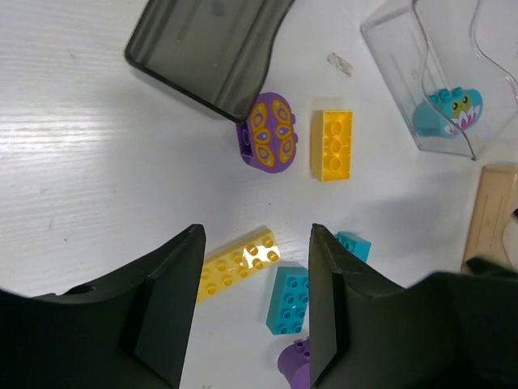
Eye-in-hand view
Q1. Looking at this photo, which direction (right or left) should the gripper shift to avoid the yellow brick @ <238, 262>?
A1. Right

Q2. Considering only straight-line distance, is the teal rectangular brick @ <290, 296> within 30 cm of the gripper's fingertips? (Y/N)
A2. Y

